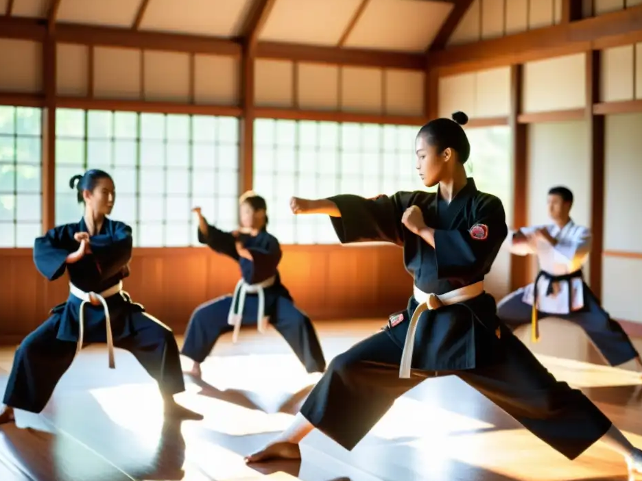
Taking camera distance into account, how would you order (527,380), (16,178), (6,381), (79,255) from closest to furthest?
(527,380), (79,255), (6,381), (16,178)

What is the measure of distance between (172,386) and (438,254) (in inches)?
65.9

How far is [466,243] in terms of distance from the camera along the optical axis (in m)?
3.19

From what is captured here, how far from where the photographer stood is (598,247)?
7265 millimetres

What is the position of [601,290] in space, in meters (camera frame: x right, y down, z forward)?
(2.03, 0.36, 7.28)

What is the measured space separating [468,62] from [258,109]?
175 cm

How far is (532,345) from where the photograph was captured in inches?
258

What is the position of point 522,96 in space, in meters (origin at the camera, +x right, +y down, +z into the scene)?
(1.57, -1.12, 7.81)

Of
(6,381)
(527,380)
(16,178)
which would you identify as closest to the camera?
(527,380)

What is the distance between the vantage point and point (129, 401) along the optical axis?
4761mm

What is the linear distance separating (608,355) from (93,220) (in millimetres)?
2751

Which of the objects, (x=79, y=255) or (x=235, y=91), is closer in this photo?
(x=79, y=255)

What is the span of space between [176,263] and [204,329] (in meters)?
2.03

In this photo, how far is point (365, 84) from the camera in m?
8.40

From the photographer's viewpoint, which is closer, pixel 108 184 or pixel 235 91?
pixel 108 184

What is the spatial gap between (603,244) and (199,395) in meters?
3.59

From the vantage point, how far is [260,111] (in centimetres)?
787

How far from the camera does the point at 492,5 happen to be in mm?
7985

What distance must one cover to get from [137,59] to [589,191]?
3427mm

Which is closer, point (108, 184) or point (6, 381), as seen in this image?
point (108, 184)

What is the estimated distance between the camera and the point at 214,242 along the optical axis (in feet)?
17.8

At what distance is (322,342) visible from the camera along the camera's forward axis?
22.4 feet

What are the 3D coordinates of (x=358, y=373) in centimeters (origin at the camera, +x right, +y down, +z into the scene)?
(13, 45, 341)
